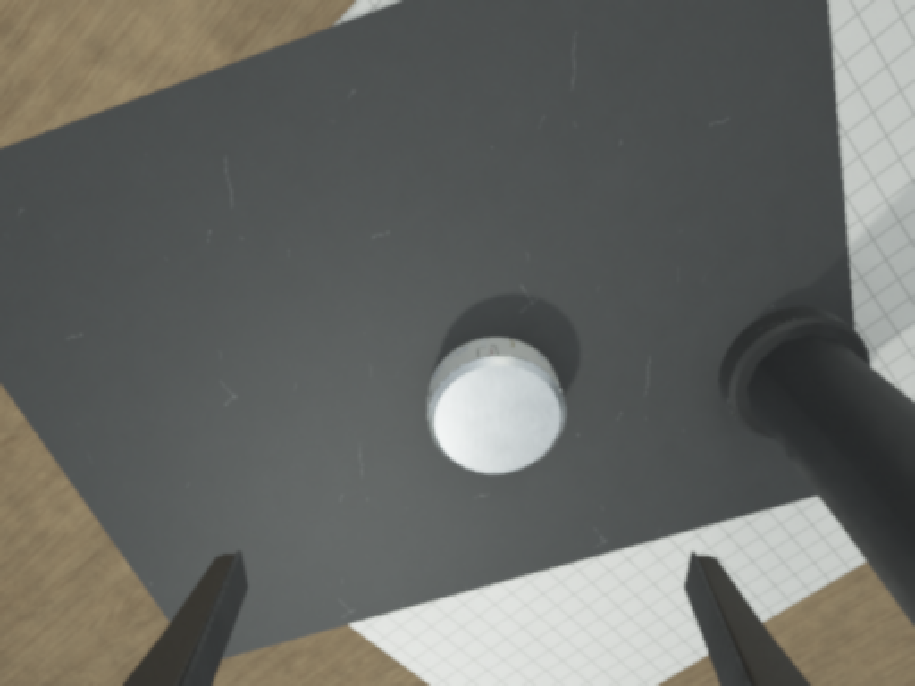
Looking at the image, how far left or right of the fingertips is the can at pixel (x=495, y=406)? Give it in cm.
right: 2 cm

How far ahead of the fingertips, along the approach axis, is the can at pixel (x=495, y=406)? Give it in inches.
11 in

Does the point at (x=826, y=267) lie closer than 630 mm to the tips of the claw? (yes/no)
yes

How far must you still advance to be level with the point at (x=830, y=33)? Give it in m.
0.32 m

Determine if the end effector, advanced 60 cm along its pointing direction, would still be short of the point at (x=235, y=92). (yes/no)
no

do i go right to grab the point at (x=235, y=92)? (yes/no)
no

